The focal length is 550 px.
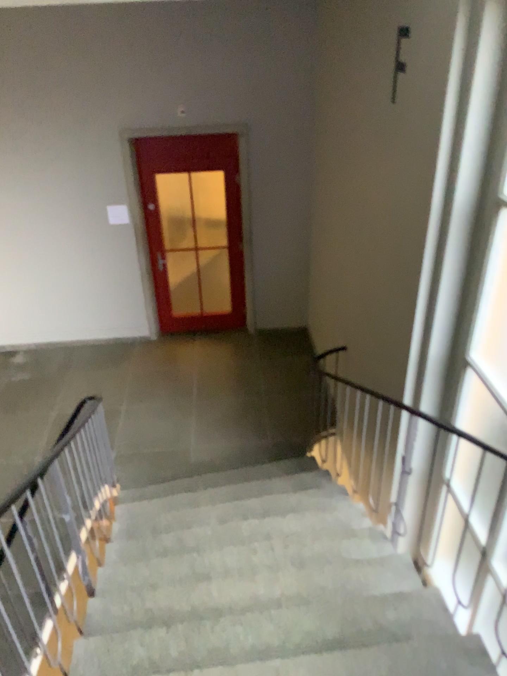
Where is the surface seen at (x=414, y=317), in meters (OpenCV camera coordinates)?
(0.90, -0.08, 3.07)

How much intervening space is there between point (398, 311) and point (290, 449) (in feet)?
6.29

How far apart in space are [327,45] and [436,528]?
4044 mm

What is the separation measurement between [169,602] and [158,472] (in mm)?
2001

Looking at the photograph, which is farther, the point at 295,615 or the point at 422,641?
the point at 295,615

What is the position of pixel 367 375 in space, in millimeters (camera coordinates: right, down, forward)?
(859, 332, 4137)

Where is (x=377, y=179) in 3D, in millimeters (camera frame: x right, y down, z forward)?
(825, -996, 3639)

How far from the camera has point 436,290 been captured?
2.99 metres

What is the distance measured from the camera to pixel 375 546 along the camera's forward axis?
9.75ft

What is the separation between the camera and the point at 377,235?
12.2ft

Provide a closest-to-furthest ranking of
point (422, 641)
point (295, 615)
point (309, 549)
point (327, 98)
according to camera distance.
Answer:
1. point (422, 641)
2. point (295, 615)
3. point (309, 549)
4. point (327, 98)

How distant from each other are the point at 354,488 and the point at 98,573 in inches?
72.8

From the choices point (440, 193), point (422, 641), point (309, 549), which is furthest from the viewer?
point (309, 549)

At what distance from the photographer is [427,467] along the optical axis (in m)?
3.33

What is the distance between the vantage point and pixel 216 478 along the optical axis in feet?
14.3

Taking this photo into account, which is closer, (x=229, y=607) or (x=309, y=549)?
(x=229, y=607)

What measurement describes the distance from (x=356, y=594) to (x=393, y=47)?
2.93 m

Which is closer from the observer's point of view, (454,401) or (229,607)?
(229,607)

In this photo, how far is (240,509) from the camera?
3.65 meters

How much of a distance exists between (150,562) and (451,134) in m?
2.68

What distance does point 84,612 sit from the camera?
8.48 feet

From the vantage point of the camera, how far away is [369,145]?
3764 mm

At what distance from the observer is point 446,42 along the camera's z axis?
244 centimetres
